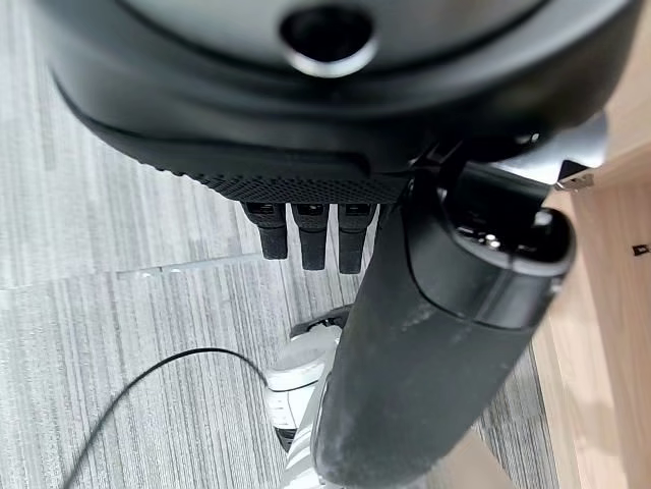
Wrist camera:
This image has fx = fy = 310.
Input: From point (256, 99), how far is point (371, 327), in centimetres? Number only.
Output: 5.4
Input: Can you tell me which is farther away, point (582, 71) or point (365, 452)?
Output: point (365, 452)
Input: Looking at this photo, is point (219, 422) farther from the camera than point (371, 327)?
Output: yes
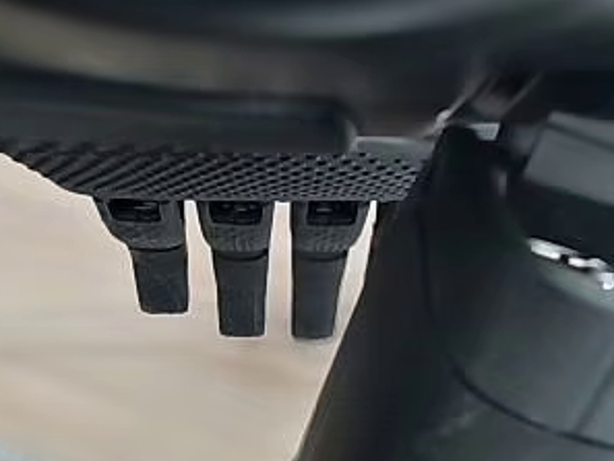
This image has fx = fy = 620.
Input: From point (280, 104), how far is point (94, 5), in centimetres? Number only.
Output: 1.8
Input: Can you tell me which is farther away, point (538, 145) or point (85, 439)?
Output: point (85, 439)
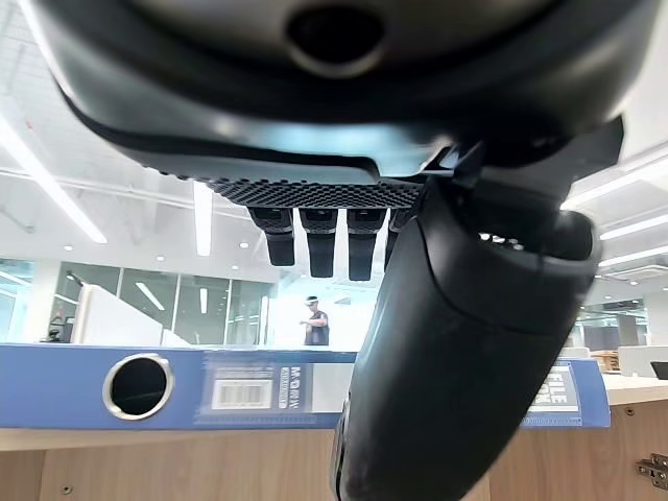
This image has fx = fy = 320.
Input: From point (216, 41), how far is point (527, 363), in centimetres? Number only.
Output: 7.9
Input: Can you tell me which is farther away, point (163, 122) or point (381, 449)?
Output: point (381, 449)
